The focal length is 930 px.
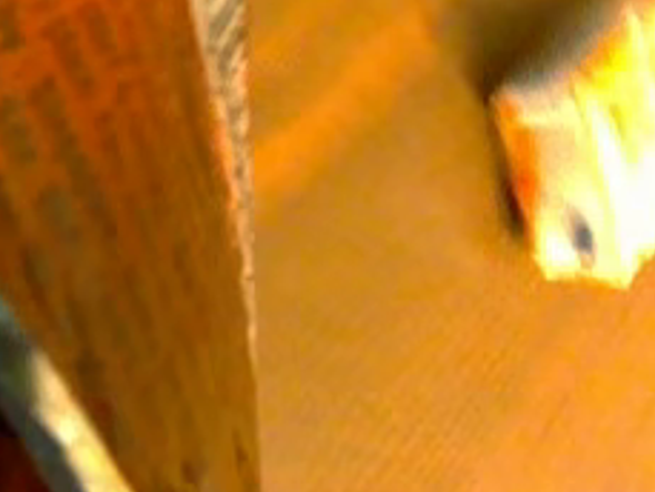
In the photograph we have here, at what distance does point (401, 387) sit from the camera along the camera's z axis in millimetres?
254

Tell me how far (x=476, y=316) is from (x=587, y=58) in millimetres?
74

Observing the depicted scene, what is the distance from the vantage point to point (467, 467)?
0.273m

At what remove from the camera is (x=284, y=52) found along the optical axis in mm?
221

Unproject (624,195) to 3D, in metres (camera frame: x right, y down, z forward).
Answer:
(0.075, -0.014, 0.265)

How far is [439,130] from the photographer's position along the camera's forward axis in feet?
0.847

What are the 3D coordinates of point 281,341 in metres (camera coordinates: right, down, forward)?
(-0.012, 0.022, 0.226)

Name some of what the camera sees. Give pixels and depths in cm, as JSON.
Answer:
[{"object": "small orange packet", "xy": [607, 130], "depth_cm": 25.9}]

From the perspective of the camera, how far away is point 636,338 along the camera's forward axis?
12.72 inches

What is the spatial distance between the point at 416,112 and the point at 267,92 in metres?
0.049

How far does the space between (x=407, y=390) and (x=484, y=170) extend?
65 millimetres

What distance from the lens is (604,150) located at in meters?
0.260

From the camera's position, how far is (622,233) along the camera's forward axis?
267mm

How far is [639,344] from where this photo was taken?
1.064 ft

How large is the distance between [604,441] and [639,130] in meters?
0.102
